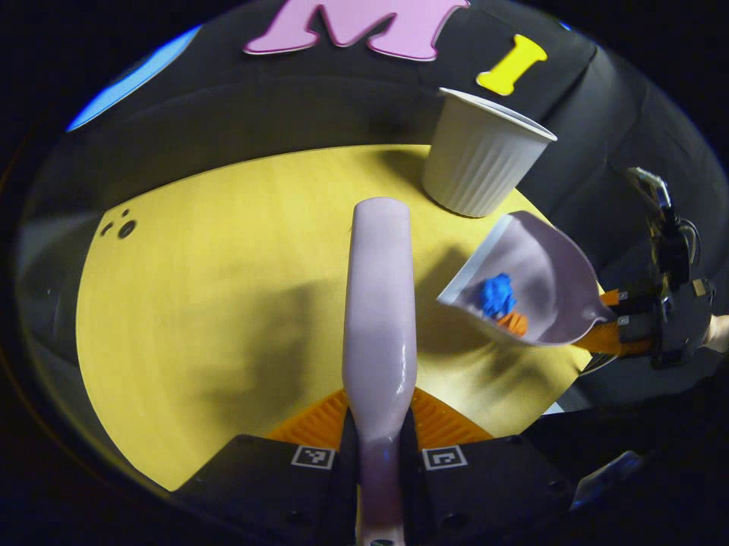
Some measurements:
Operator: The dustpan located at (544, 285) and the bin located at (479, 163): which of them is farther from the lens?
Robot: The bin.
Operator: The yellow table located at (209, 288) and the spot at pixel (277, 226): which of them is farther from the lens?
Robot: The spot at pixel (277, 226).
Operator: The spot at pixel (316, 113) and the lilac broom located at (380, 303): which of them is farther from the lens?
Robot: The spot at pixel (316, 113).
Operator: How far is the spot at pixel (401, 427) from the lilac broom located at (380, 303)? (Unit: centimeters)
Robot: About 7.1 cm.
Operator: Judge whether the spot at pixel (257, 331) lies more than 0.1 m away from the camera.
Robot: Yes.
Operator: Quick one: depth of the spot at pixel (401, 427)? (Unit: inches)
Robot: About 3.7 in.
